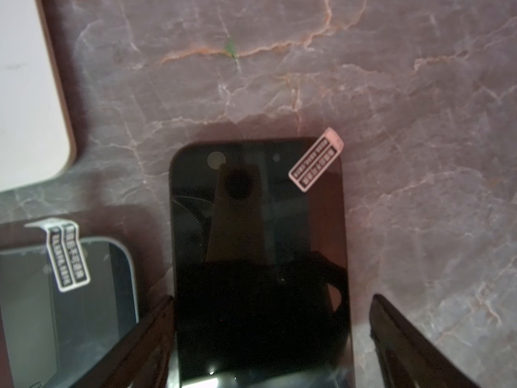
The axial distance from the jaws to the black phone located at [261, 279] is 0.6 cm.
